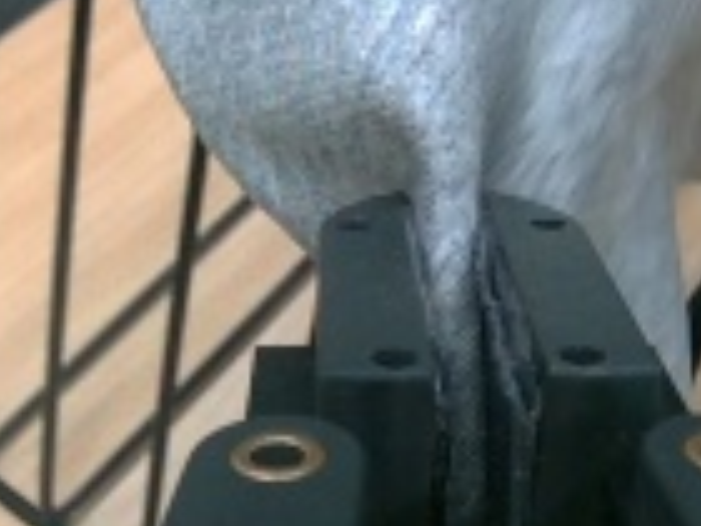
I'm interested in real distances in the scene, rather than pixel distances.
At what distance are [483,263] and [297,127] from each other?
0.03 metres

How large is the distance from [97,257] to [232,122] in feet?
0.63

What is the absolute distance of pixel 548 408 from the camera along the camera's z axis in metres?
0.08

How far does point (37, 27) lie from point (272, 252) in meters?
0.14

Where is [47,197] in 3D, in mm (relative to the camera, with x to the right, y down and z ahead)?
(-93, -20, 338)

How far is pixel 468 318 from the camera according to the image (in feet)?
0.34

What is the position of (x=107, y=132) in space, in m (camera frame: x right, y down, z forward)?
(-0.078, -0.042, 0.355)

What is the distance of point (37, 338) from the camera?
30.3 centimetres

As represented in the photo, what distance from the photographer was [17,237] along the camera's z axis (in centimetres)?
32.9

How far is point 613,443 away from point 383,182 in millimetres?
48

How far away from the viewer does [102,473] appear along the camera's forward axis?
0.889ft

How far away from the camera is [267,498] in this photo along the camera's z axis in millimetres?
70

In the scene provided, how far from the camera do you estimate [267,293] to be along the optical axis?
1.003 ft

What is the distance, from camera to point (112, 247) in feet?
1.06

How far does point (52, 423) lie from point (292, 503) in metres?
0.21

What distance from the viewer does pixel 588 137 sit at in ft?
0.43

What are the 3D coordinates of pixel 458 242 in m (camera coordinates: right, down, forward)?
(0.011, -0.002, 0.107)
